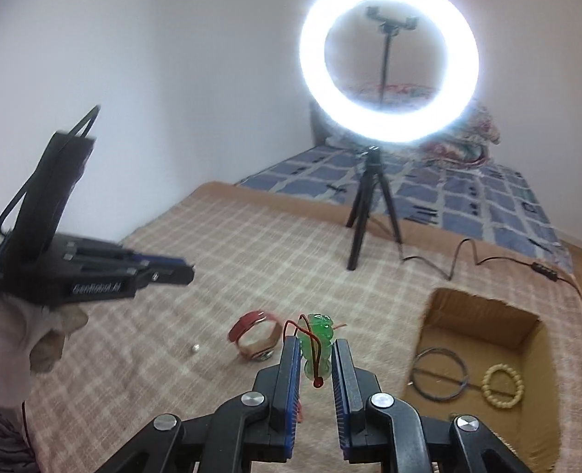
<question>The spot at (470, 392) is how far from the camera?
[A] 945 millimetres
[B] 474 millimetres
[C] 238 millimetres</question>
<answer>C</answer>
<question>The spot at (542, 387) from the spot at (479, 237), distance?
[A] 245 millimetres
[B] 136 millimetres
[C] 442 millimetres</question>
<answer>C</answer>
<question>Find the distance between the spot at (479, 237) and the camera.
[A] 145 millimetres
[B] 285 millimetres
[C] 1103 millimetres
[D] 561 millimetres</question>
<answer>D</answer>
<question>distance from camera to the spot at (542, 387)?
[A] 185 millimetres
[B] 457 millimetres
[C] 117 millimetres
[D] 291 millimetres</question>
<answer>A</answer>
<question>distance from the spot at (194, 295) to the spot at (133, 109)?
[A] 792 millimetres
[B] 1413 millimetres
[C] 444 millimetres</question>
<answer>C</answer>
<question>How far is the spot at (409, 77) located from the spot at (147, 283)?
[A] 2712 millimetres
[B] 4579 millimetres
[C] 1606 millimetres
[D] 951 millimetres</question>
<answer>C</answer>
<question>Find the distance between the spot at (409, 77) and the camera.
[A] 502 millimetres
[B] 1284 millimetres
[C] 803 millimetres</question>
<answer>B</answer>
